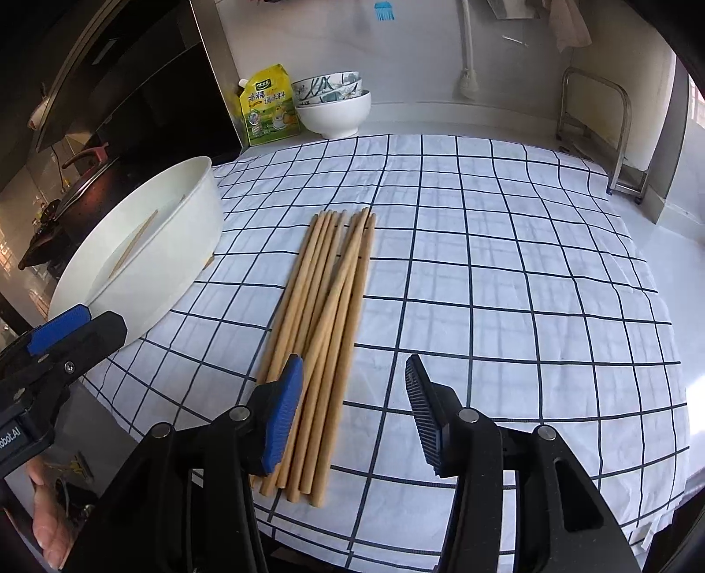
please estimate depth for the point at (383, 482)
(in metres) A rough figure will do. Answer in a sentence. In camera coordinates, the point at (383, 482) has a depth of 0.12 m.
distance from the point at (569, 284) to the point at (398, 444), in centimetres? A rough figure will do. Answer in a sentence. The distance separating the point at (569, 284) and the point at (398, 444) is roughly 18 cm.
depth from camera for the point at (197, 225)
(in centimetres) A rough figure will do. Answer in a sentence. Along the camera's viewing axis, the point at (197, 225) is 22 cm out.
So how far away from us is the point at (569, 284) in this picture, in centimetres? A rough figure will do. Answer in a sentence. Relative to the camera, the point at (569, 284) sits at a depth of 17 cm.
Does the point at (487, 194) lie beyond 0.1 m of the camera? Yep.
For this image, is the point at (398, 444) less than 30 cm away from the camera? Yep.
